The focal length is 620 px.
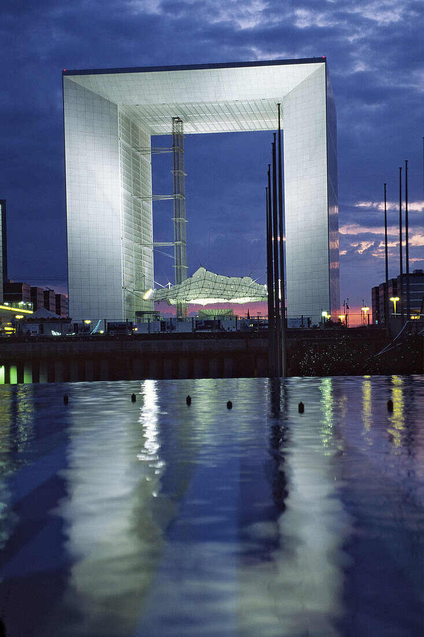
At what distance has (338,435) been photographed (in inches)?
437

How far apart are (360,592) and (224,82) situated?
215ft

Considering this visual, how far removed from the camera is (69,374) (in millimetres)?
36906

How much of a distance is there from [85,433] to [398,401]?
351 inches

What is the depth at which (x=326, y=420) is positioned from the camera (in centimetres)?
1320

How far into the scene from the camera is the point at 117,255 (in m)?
65.7

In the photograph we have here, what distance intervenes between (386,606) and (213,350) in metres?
32.6

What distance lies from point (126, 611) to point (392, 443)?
7.09 meters

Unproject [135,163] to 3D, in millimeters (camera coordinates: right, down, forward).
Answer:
(-8877, -17855, 72000)

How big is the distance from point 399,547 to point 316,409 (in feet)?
33.7

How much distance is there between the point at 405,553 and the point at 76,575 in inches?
98.5

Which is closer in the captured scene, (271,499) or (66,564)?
(66,564)

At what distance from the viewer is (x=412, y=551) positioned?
491 cm

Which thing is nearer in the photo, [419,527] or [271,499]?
[419,527]

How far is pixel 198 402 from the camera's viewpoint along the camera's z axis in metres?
17.8

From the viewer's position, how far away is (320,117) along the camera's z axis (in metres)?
64.3

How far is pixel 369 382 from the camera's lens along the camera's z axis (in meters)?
23.8

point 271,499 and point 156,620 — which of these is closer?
point 156,620

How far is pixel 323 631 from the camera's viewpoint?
3.62 metres

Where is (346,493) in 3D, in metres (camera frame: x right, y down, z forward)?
(1.46, 1.91, 6.80)

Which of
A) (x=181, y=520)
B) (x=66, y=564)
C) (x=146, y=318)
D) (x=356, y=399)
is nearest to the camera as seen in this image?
(x=66, y=564)

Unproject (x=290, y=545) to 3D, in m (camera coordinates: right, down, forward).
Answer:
(0.65, 1.86, 5.12)

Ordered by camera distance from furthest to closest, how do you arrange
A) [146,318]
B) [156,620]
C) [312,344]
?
1. [146,318]
2. [312,344]
3. [156,620]
